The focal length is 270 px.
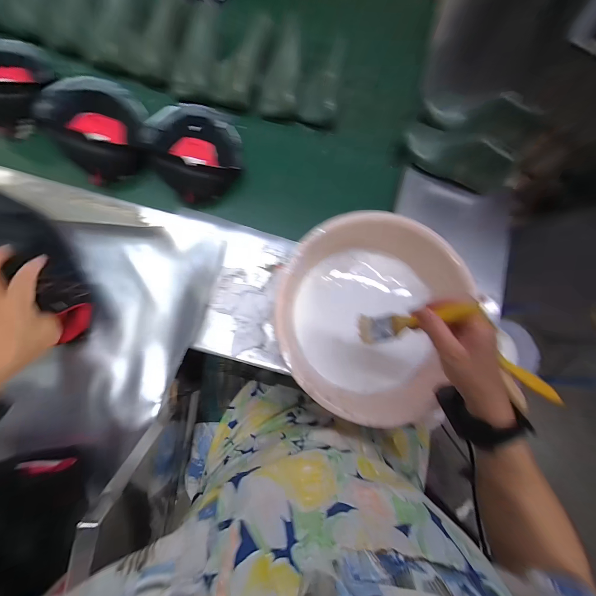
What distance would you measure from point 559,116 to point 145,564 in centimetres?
87.5

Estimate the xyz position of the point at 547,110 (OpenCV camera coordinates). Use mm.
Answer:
(499, -375, 532)

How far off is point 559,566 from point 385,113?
76.6 centimetres

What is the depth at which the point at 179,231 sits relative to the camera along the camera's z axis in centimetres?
51.2

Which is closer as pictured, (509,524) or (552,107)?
(509,524)

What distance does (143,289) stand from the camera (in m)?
0.489

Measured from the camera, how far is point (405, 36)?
573 millimetres

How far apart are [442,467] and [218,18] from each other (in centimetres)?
140.7

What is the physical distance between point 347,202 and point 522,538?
65.7 cm

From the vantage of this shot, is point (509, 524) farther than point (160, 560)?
Yes

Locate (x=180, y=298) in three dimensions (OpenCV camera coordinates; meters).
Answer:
(-0.214, 0.000, 0.483)

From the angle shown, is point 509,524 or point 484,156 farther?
point 484,156

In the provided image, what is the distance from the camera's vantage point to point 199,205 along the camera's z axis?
57.0cm

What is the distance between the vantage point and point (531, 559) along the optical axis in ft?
0.972

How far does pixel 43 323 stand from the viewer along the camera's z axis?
1.090ft

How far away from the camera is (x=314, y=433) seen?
42.7 cm

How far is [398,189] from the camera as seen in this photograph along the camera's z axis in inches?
22.46

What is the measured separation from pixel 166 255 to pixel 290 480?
16.99 inches

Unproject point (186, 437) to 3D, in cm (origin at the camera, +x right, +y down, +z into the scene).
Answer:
(-20.4, 25.5, 48.5)

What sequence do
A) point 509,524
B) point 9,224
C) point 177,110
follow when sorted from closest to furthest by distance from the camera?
point 509,524
point 9,224
point 177,110

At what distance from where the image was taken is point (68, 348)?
44.6 cm

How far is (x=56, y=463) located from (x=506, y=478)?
628 mm

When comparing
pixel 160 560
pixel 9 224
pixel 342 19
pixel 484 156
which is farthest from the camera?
pixel 342 19
